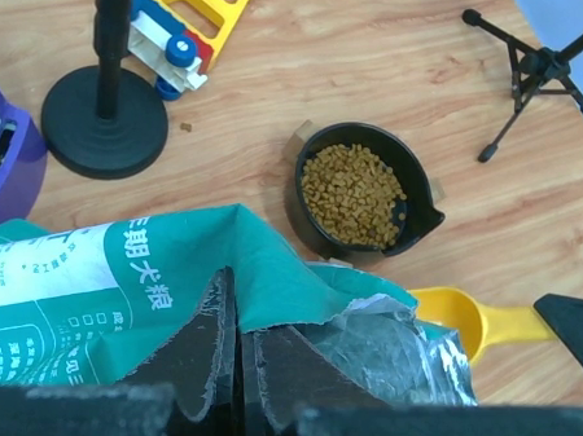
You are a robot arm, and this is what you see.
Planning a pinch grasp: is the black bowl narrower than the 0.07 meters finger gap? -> no
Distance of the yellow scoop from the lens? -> 0.355 meters.
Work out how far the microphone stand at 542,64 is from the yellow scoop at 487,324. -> approx 0.364 meters
